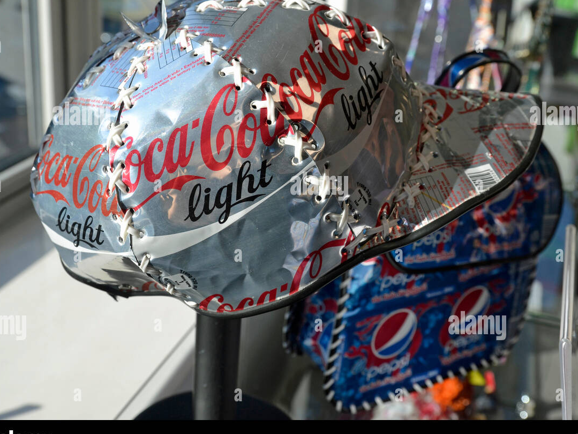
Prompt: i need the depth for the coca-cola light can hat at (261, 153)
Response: The camera is 38.6 centimeters from the coca-cola light can hat at (261, 153).

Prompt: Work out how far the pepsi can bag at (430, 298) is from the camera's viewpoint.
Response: Somewhere near 56.0 centimeters.

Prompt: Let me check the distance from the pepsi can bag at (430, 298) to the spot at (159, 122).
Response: Roughly 25.2 centimeters in a straight line.

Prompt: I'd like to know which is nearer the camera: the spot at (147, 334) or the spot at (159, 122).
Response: the spot at (159, 122)

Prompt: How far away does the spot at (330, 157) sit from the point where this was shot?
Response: It's roughly 39.8 centimeters from the lens.

